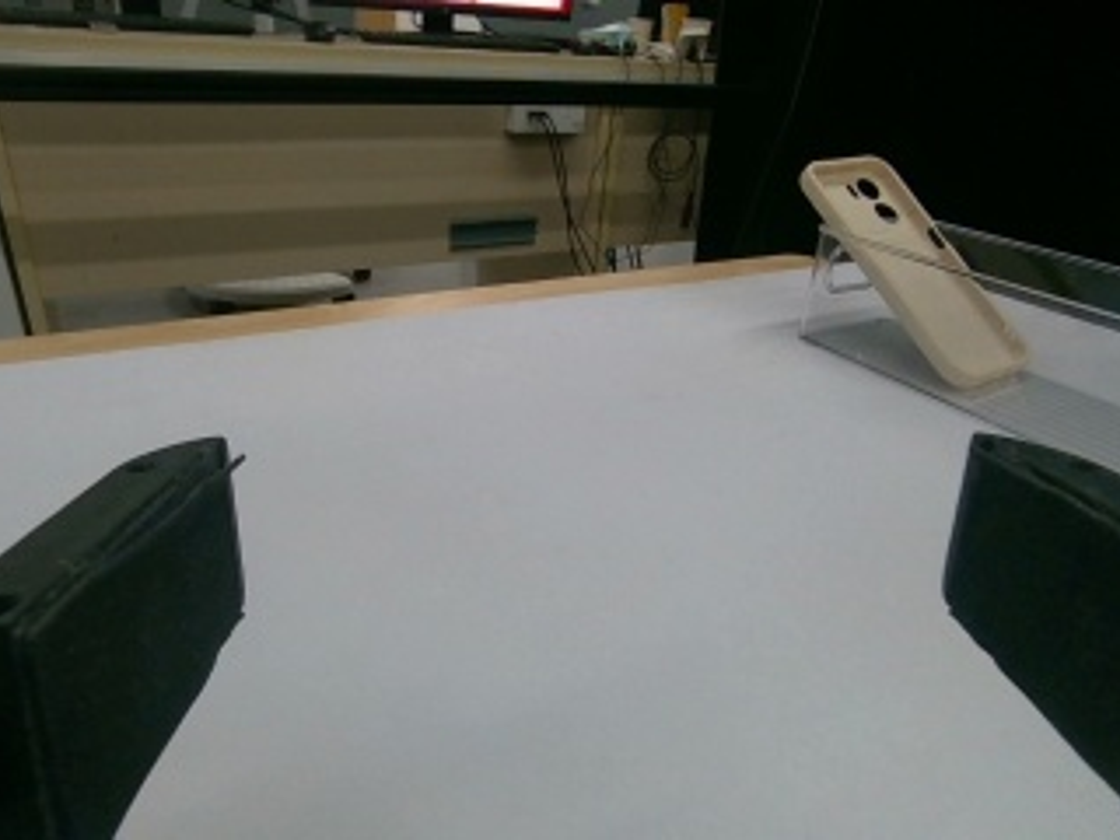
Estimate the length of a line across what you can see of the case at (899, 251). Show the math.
Actual size ≈ 17.2 cm
Endpoints: (828, 158), (997, 381)
Size in the image = √((997 - 828)² + (381 - 158)²) = 280 px
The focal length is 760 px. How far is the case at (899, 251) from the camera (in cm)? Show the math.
Distance = focal length × actual size / size in the image = 760 × 17.2 / 280 = 46.7 cm
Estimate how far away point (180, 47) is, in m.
1.22
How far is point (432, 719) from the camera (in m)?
0.20
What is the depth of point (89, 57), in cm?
116.7
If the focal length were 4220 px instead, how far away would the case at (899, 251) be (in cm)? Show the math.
Distance = focal length × actual size / size in the image = 4220 × 17.2 / 280 = 259.2 cm
